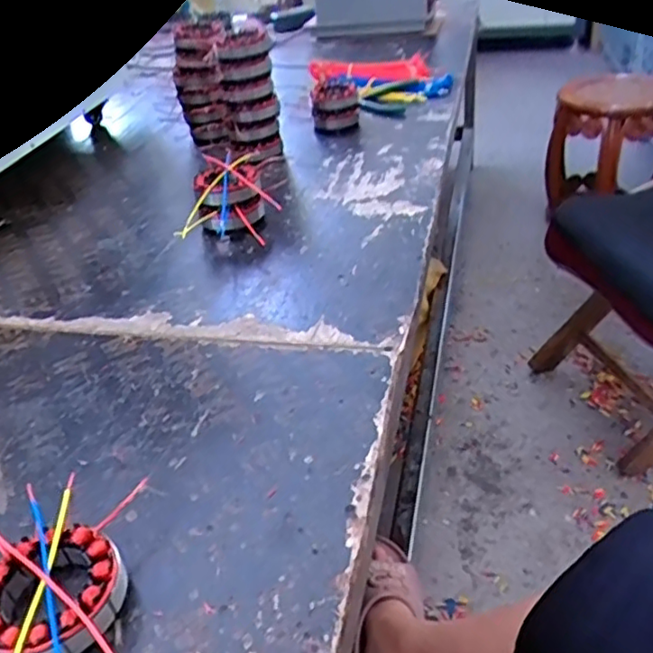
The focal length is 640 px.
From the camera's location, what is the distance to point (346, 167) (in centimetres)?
98.8

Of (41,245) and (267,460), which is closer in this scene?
(267,460)

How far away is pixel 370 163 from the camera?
980 millimetres

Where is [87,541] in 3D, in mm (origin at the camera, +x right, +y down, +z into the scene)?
(-155, 139, 413)

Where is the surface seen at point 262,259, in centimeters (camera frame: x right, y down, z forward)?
(-7.8, -8.2, 77.9)

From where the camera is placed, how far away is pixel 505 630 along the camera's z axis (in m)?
0.586

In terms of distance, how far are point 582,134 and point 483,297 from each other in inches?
20.10

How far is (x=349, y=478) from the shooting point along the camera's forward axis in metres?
0.466

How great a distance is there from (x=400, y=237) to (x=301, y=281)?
141 mm

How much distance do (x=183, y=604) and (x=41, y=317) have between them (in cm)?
40.7

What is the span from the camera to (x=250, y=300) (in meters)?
0.679

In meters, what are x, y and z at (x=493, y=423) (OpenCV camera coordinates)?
(0.321, 0.186, 1.226)

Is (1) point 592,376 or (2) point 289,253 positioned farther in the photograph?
(1) point 592,376

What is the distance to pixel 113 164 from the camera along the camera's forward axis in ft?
3.751

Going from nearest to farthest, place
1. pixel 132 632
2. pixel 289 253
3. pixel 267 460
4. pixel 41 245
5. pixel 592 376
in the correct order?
pixel 132 632, pixel 267 460, pixel 289 253, pixel 41 245, pixel 592 376

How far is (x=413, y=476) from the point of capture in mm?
968

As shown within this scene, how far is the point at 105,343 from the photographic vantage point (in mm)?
639

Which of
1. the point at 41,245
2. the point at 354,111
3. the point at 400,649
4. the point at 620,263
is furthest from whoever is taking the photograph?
the point at 354,111

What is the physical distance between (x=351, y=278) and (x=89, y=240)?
0.397m

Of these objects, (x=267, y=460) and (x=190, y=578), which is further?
(x=267, y=460)

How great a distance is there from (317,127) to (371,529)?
33.85 inches

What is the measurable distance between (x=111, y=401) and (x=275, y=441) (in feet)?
0.540

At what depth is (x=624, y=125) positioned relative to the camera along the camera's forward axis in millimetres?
1601
